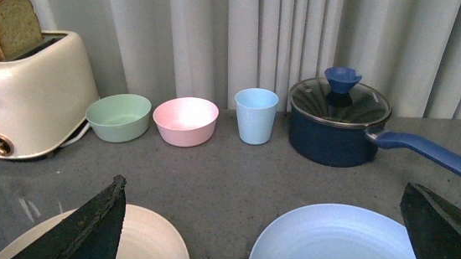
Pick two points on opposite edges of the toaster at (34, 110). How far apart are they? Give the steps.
Actual span ≈ 15.1 cm
Endpoints: (17, 60), (49, 152)
Apparent span = √((49 - 17)² + (152 - 60)²) = 97 px
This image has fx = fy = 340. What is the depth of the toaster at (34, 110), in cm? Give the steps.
Depth = focal length × actual span / apparent span = 340 × 15.1 / 97 = 52.9 cm
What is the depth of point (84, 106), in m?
0.63
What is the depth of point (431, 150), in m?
0.43
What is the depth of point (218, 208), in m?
0.46
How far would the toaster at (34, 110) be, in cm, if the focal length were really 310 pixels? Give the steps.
Depth = focal length × actual span / apparent span = 310 × 15.1 / 97 = 48.3 cm
